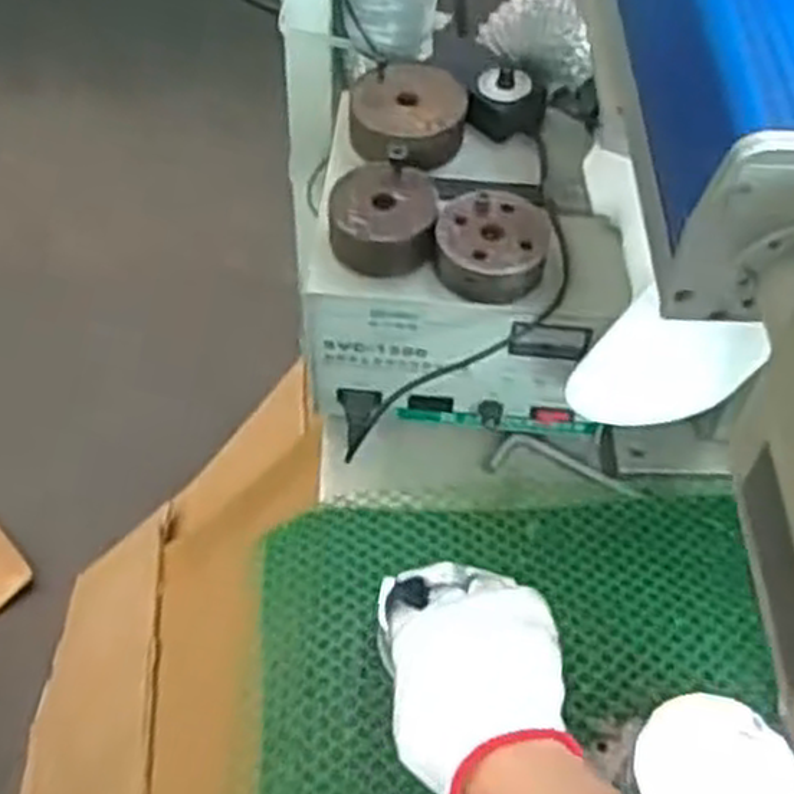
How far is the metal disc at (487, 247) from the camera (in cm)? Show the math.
Edges: (435, 236), (554, 237)
Real span ~ 7.6 cm
Span in the image = sqrt((554 - 435)**2 + (237 - 236)**2) = 119 px
Focal length ~ 1060 px
Depth = focal length * real span / span in the image = 1060 * 7.6 / 119 = 67.7 cm
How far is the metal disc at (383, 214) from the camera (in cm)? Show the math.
Edges: (382, 162), (382, 278)
Real span ~ 7.5 cm
Span in the image = 278 - 162 = 116 px
Depth = focal length * real span / span in the image = 1060 * 7.5 / 116 = 68.5 cm
